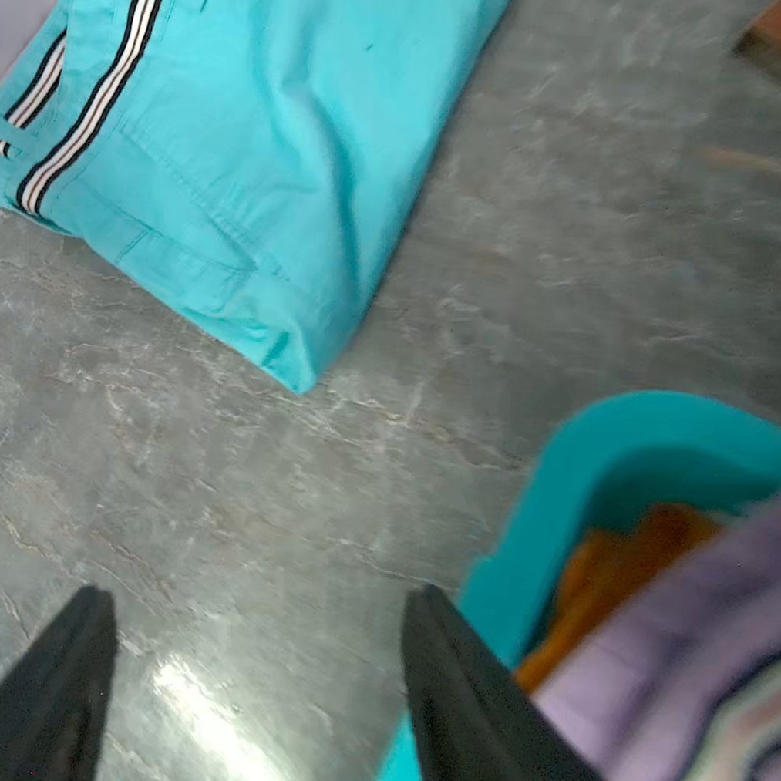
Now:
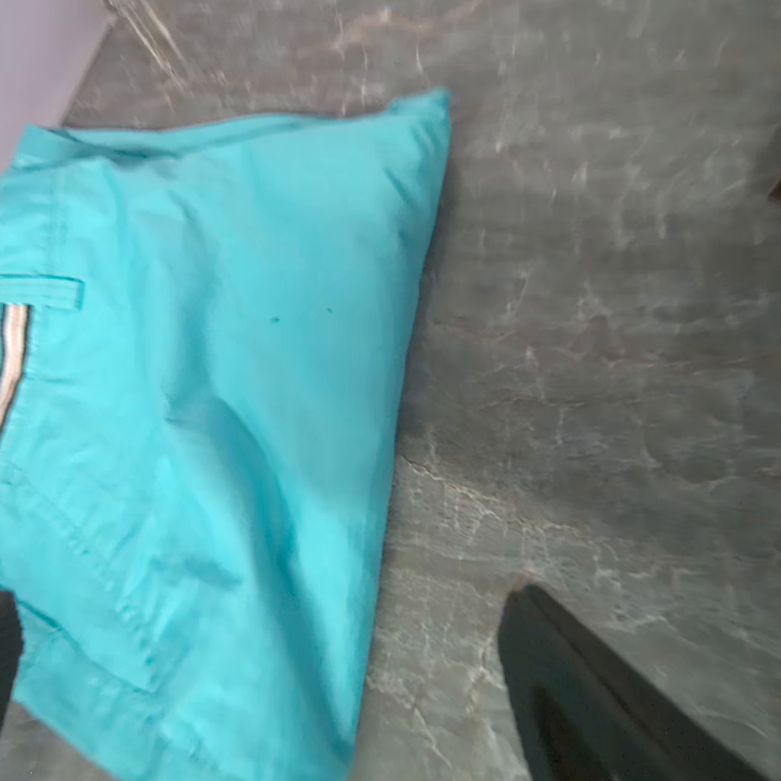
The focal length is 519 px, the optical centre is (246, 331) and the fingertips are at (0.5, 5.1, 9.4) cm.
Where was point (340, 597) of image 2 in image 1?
[378, 227]
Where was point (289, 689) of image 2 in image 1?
[339, 257]
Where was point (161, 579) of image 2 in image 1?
[252, 194]
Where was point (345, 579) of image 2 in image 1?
[383, 218]
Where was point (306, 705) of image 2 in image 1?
[346, 272]
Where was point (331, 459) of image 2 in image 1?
[394, 141]
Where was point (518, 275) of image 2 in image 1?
[549, 69]
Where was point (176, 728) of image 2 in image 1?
[264, 257]
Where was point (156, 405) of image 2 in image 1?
[268, 82]
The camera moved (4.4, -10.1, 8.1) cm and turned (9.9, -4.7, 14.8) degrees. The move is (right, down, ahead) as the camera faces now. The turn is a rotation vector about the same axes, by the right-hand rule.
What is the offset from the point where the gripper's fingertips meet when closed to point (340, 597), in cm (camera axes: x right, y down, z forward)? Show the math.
In image 1: (378, 227)
Lens distortion: small, but non-square pixels can throw off triangulation
Depth by eye ≈ 15.4 cm
Right of the camera ≈ 2.8 cm
Down from the camera ≈ 7.4 cm
Offset = (right, down, depth) − fingertips = (2.8, 7.4, 15.4) − (0.5, 5.1, 9.4) = (2.3, 2.3, 6.0) cm
Between the fingers? no
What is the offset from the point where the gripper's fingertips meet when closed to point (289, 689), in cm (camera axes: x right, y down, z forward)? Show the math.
In image 1: (339, 257)
Lens distortion: small, but non-square pixels can throw off triangulation
Depth by eye ≈ 14.6 cm
Right of the camera ≈ 1.2 cm
Down from the camera ≈ 9.4 cm
Offset = (right, down, depth) − fingertips = (1.2, 9.4, 14.6) − (0.5, 5.1, 9.4) = (0.7, 4.3, 5.2) cm
Between the fingers? no
